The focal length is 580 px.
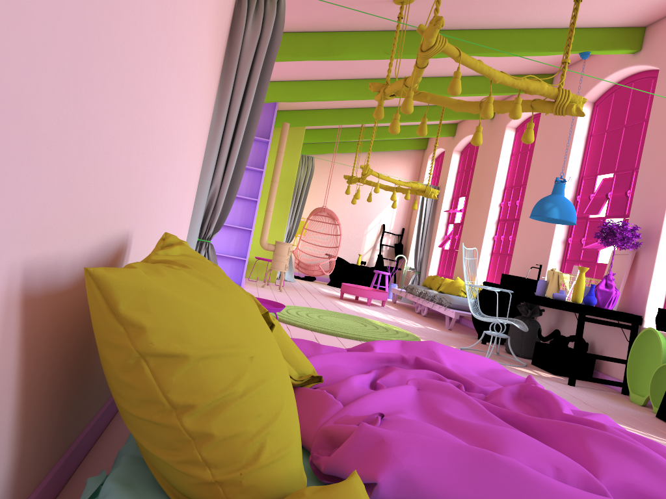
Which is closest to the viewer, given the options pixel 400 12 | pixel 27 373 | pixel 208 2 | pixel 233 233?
pixel 27 373

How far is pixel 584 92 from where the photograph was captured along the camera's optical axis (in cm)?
779

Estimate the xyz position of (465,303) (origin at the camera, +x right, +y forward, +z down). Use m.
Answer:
(2.08, 9.07, 0.75)

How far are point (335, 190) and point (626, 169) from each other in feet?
27.7

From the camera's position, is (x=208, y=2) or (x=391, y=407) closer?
(x=391, y=407)

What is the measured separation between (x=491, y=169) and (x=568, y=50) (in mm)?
5873

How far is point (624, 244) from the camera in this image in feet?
19.4

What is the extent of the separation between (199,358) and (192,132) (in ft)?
7.68

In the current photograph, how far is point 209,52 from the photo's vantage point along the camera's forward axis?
135 inches

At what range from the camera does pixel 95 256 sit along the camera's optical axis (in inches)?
66.2

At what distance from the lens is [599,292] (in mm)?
5956

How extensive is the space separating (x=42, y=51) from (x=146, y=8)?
78 centimetres

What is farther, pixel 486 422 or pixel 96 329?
pixel 486 422

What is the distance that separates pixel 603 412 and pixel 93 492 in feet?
14.2

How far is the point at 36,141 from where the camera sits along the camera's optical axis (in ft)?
3.53

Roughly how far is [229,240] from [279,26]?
5078mm

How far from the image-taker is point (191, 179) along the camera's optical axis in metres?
3.77

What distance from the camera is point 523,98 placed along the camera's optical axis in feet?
31.7

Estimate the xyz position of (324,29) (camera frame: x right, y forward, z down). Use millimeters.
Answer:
(-86, 6117, -2406)

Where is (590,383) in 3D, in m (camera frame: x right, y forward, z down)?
(2.76, 6.17, 1.36)

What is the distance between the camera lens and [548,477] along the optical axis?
164 centimetres

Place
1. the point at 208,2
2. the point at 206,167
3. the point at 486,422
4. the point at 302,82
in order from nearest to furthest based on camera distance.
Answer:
1. the point at 486,422
2. the point at 208,2
3. the point at 206,167
4. the point at 302,82

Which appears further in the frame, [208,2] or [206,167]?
[206,167]
